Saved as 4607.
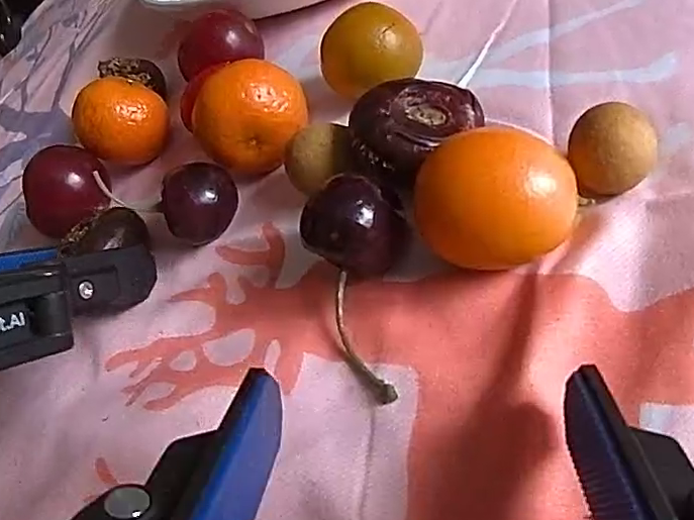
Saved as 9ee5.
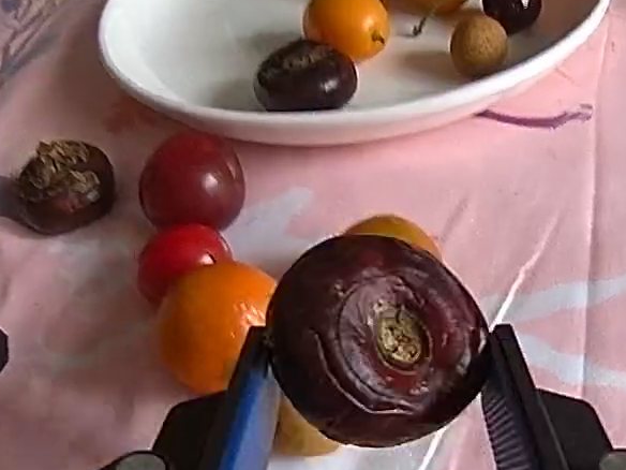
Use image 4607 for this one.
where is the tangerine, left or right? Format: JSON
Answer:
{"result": "right"}
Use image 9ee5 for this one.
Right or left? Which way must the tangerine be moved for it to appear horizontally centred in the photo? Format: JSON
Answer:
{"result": "right"}
